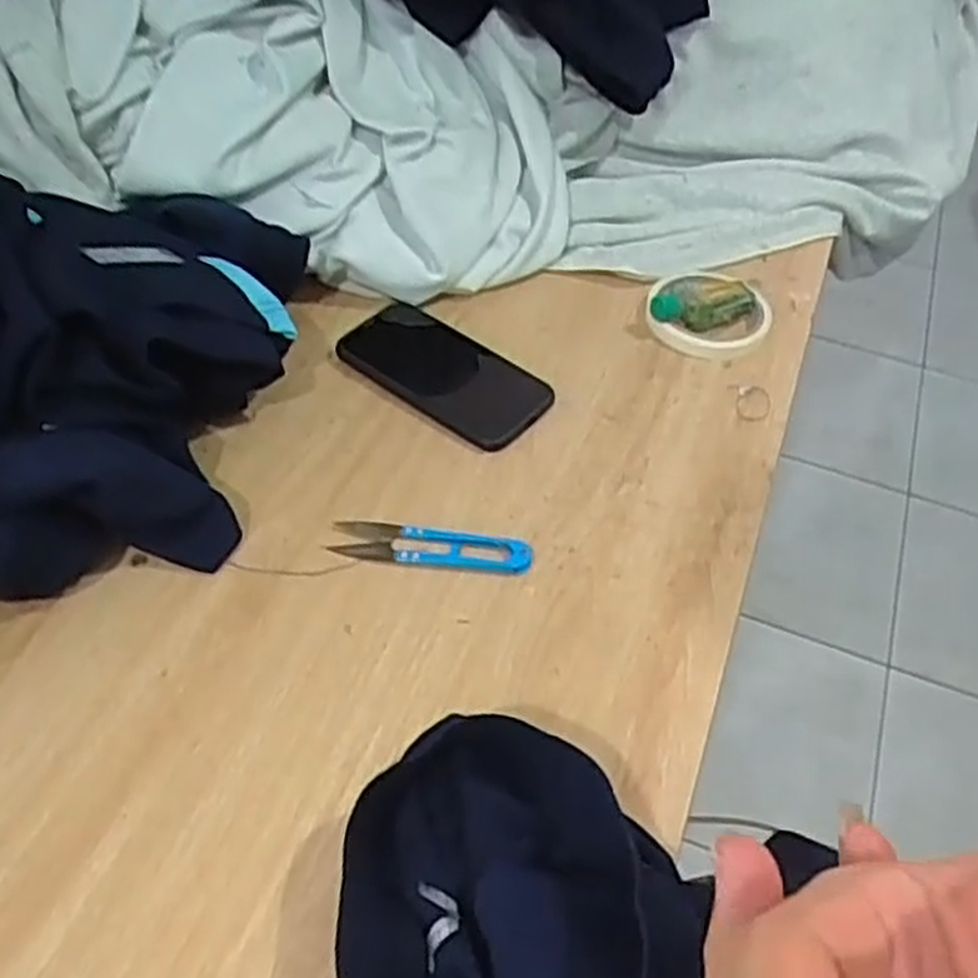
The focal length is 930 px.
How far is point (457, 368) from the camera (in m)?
0.662
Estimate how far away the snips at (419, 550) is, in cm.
56.4
